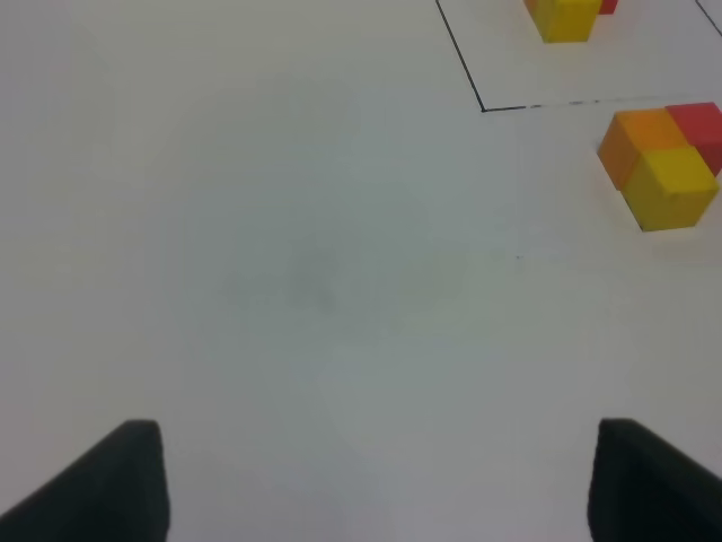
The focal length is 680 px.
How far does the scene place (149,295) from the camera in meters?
0.421

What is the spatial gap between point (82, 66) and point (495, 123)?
1.070ft

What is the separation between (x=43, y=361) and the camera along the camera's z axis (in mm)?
393

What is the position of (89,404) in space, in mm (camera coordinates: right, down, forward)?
(-147, 75, 378)

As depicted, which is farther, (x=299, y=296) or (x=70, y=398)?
(x=299, y=296)

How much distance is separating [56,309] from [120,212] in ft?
0.262

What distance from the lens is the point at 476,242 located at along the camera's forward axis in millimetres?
454

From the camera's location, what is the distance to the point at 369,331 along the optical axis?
0.411 m

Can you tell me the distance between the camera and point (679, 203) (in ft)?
1.456

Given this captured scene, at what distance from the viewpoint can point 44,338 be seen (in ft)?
1.317

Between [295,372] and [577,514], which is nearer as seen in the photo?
[577,514]

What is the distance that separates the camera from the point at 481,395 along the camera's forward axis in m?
0.389

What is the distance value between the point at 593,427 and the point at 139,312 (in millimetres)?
270

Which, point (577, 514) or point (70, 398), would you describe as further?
point (70, 398)

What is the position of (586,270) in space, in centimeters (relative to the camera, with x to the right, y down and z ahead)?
(14.6, 0.2, 44.4)

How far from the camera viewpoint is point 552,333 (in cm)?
41.5

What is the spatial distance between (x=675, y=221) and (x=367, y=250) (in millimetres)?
206

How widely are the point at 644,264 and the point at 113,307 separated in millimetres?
335

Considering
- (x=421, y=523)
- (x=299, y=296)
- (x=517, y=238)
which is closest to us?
(x=421, y=523)

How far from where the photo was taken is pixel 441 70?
0.559 meters

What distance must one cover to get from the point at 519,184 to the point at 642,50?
200 millimetres

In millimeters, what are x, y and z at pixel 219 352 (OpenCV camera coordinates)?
(-81, 49, 399)

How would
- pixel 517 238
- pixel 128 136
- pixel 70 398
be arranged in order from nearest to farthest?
pixel 70 398
pixel 517 238
pixel 128 136
